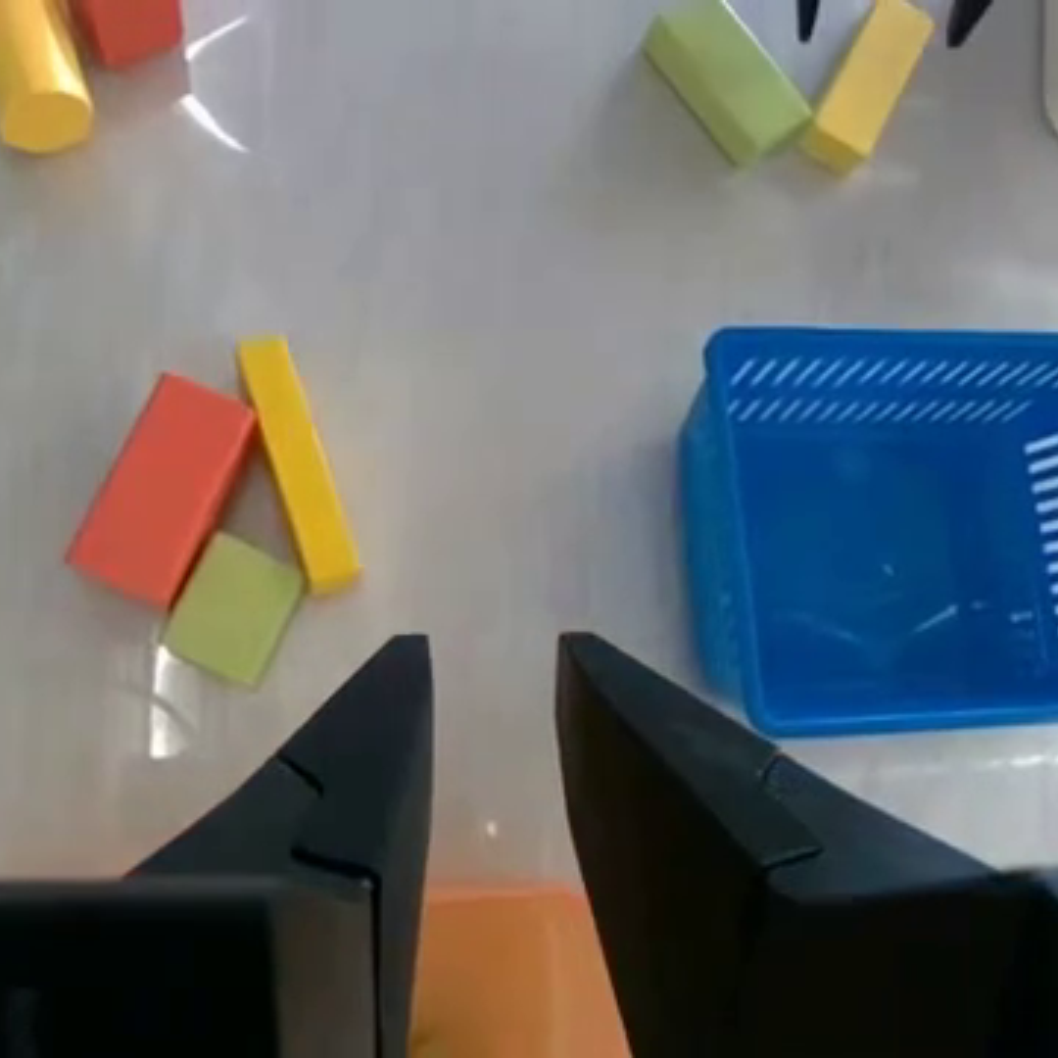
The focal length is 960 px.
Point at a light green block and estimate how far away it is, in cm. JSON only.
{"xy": [236, 603], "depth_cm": 27.2}
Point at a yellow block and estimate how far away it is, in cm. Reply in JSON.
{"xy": [295, 451], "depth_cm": 27.7}
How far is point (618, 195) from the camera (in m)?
0.337
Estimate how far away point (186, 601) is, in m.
0.270
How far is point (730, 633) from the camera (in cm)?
25.8
